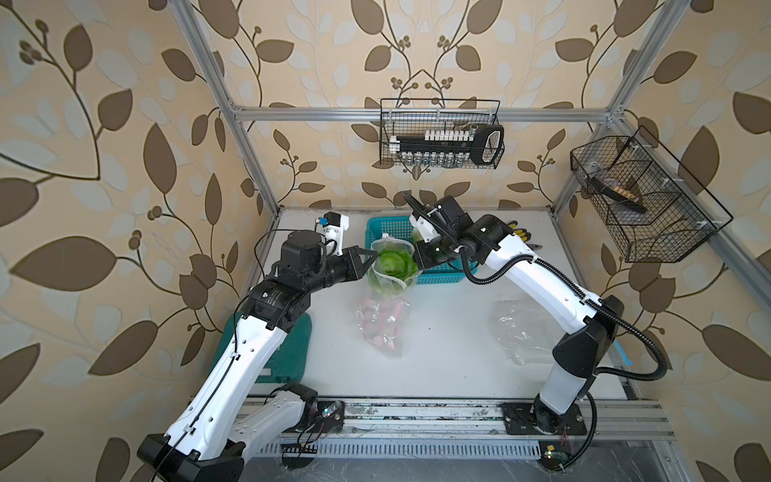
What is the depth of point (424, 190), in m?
1.195
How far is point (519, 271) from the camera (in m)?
0.491
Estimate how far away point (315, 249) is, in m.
0.505
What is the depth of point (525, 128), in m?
0.986
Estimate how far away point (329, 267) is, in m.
0.565
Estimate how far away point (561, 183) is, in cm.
116.0
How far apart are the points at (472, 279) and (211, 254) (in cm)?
77.3
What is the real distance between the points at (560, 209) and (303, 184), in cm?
105.5
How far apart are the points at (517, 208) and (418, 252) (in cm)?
78.2
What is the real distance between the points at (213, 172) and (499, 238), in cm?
83.7
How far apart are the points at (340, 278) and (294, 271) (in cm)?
10.9
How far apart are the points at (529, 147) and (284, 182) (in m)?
0.928
